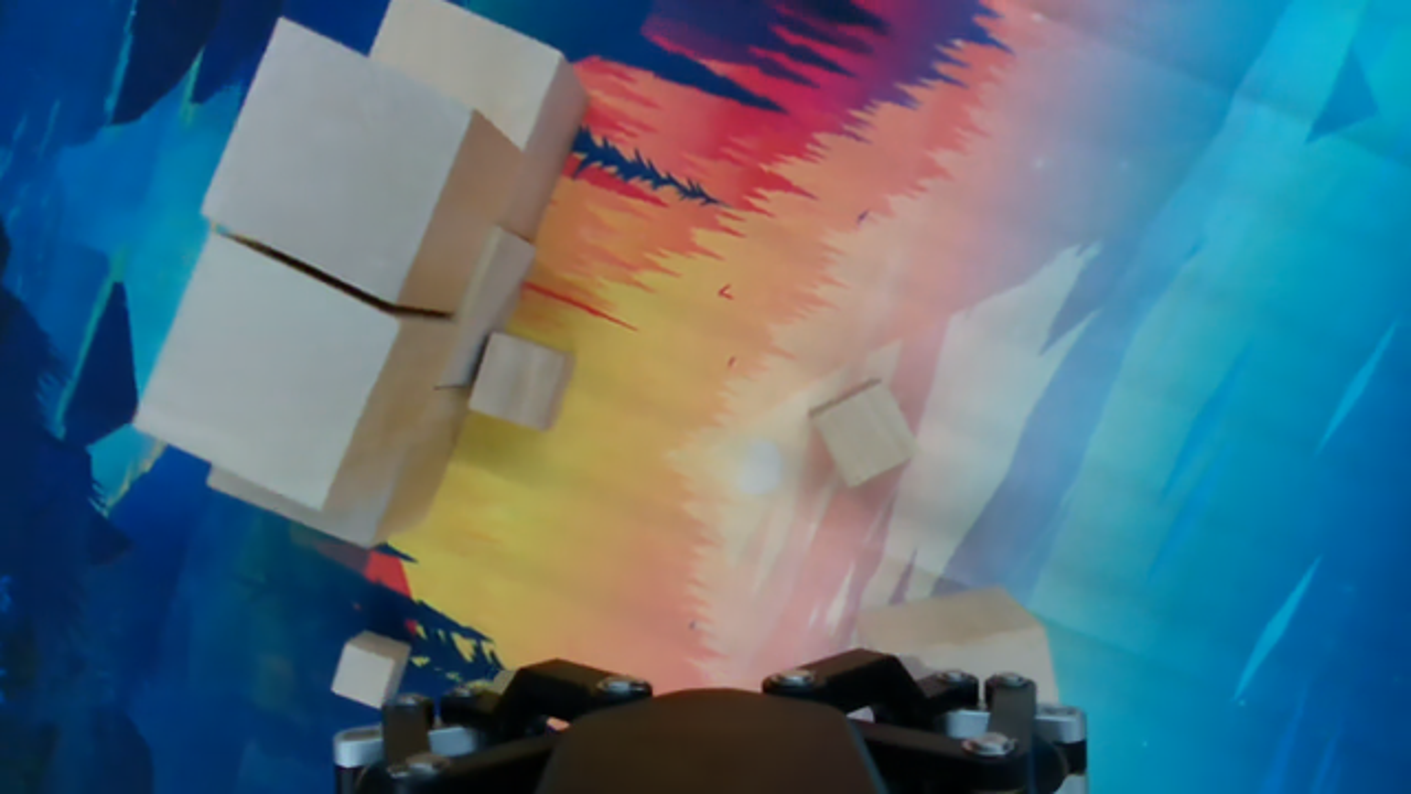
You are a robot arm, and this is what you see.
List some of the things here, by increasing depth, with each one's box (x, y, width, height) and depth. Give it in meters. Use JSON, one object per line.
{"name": "large wooden block", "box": [203, 20, 317, 293], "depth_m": 0.275}
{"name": "large wooden block", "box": [134, 236, 322, 273], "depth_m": 0.278}
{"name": "large wooden block", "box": [373, 0, 216, 240], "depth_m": 0.332}
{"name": "large wooden block", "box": [858, 589, 202, 112], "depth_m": 0.346}
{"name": "large wooden block", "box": [207, 390, 260, 159], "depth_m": 0.348}
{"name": "large wooden block", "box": [441, 229, 95, 157], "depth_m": 0.359}
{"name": "small wooden cube", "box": [811, 382, 106, 105], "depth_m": 0.367}
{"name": "small wooden cube", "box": [470, 333, 103, 97], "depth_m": 0.369}
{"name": "small wooden cube", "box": [333, 631, 77, 77], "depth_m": 0.387}

